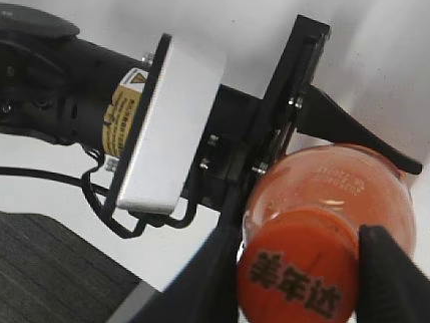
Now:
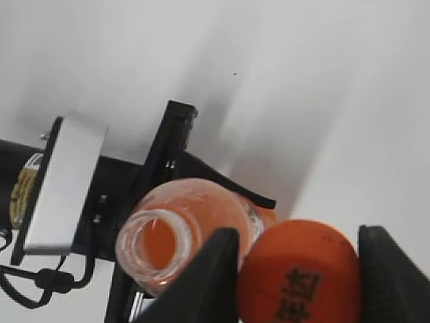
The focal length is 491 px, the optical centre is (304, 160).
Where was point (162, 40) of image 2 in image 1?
out of view
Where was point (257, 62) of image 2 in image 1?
out of view
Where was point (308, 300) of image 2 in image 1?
moved
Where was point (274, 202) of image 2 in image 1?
[420, 165]
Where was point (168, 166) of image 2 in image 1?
[292, 103]
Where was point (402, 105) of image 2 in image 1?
out of view
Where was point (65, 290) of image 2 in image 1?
[160, 224]
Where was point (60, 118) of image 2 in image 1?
[167, 38]
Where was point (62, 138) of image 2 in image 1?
[169, 68]
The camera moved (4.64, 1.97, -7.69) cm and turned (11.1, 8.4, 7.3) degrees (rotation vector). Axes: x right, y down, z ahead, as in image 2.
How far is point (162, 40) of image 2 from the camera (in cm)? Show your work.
Same point in image 1: out of view, so can't triangulate
Estimated depth ≈ 44.2 cm
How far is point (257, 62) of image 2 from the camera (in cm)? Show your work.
Same point in image 1: out of view, so can't triangulate
Estimated depth ≈ 43.4 cm
